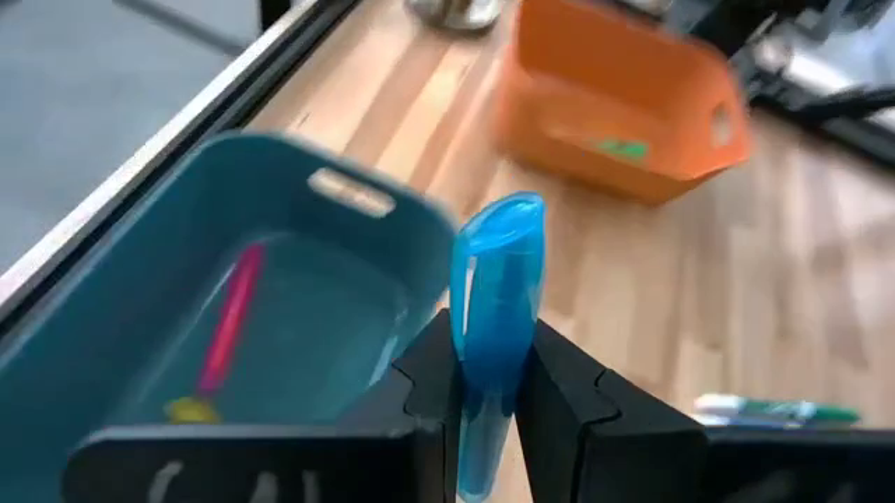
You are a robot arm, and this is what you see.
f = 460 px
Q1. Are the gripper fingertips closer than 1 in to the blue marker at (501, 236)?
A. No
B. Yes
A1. A. No

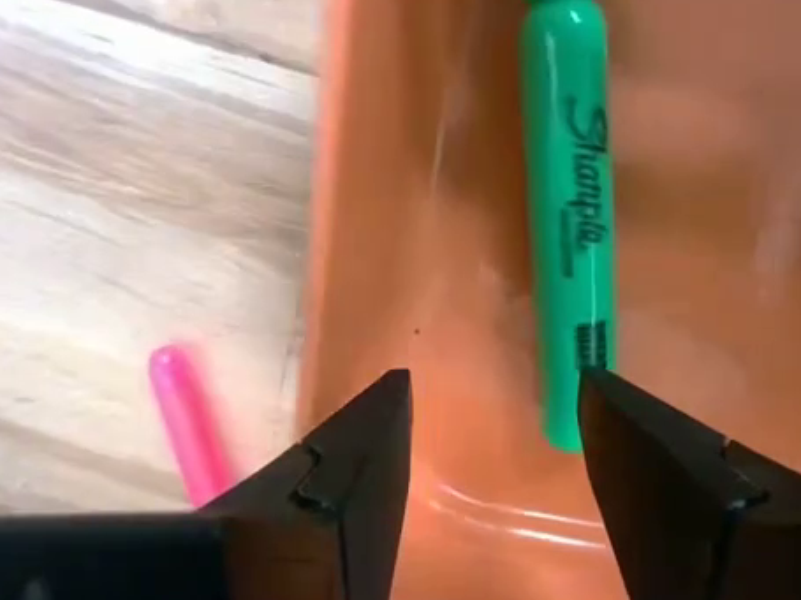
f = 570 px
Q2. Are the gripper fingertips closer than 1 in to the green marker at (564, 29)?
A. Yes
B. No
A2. B. No

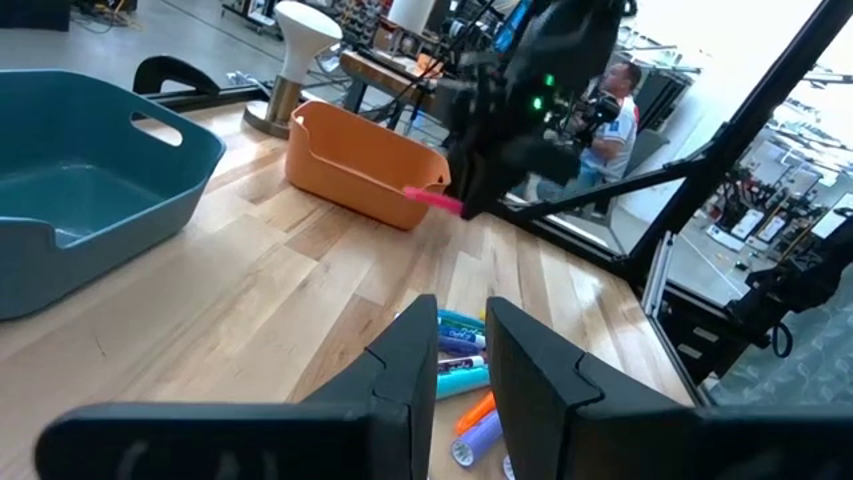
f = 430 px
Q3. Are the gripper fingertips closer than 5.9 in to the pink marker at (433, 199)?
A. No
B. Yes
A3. A. No

